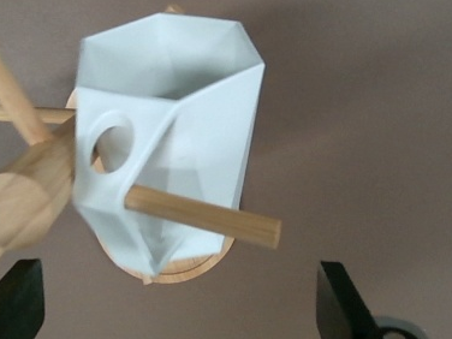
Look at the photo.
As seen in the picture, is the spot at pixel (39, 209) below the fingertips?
No.
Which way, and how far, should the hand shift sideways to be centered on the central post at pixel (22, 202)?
Something like 4.7 cm left.
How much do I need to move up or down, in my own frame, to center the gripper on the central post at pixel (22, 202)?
About 3.7 cm up.
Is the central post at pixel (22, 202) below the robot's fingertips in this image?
No.
